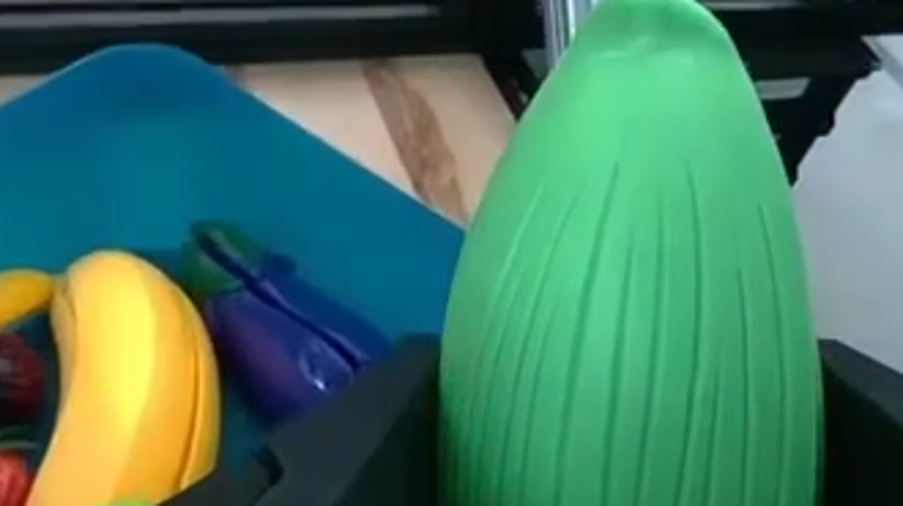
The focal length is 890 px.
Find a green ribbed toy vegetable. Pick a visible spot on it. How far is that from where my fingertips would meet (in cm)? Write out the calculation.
Where the fingertips would meet: at (620, 371), depth ≈ 11.0 cm
Green ribbed toy vegetable: at (630, 381), depth ≈ 8.4 cm
Forward = object depth - fingertip depth = 8.4 - 11.0 = -2.6 cm
Right of the fingertips ≈ -0.1 cm
Down from the fingertips ≈ -0.3 cm
Straight-line distance = √(forward² + right² + down²) = √((-2.6)² + (-0.1)² + (-0.3)²) = 2.6 cm
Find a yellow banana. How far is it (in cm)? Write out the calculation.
Position in the image: (138, 408)
Edge pixels: (62, 402), (216, 425)
Size in pixels = √((216 - 62)² + (425 - 402)²) = 156 px
Actual size ≈ 3.4 cm
Distance = focal length × actual size / size in pixels = 890 × 3.4 / 156 = 19.4 cm
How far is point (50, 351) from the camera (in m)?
0.227
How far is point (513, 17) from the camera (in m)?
0.361
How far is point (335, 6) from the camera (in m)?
0.344
